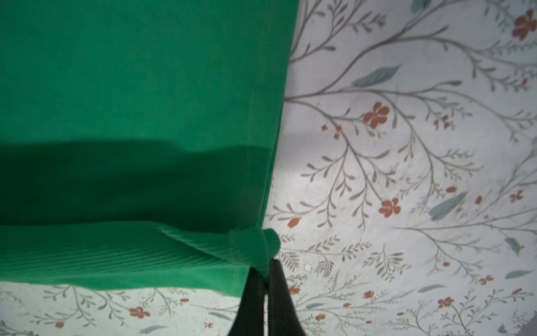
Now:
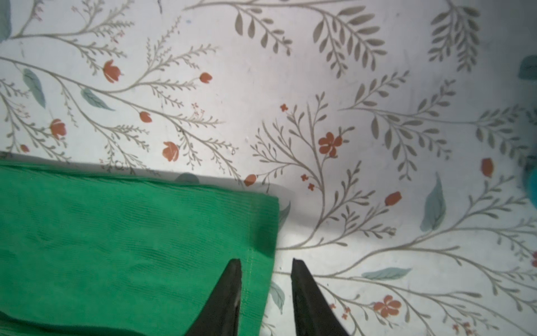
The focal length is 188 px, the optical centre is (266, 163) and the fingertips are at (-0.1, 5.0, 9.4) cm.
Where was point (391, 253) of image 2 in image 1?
[382, 50]
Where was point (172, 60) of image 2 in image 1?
out of view
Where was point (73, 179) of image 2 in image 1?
out of view
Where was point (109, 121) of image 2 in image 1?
out of view
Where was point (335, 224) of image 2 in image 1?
[321, 22]
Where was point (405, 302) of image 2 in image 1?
[392, 106]
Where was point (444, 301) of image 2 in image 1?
[429, 96]
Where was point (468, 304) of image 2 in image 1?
[449, 95]
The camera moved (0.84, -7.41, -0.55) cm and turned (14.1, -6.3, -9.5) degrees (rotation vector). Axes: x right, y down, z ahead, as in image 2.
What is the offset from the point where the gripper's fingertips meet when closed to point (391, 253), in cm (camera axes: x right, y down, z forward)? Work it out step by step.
Same point in image 1: (382, 50)
Lens distortion: small, but non-square pixels can throw off triangulation
Estimated depth ~ 11.6 cm
Right of the camera ~ 7.7 cm
Down from the camera ~ 5.2 cm
From the fingertips = (right, down, depth) - fingertips = (7.7, 5.2, 11.6) - (-0.1, 5.0, 9.4) = (7.8, 0.2, 2.2) cm
Would closing now pinch that exact spot? no
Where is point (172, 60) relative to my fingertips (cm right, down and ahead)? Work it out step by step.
Same point in image 1: out of view, so can't triangulate
Estimated depth ~ 10.9 cm
Right of the camera ~ -5.5 cm
Down from the camera ~ -5.6 cm
From the fingertips = (right, down, depth) - fingertips = (-5.5, -5.6, 10.9) - (-0.1, 5.0, 9.4) = (-5.4, -10.6, 1.5) cm
Would closing now pinch that exact spot? no
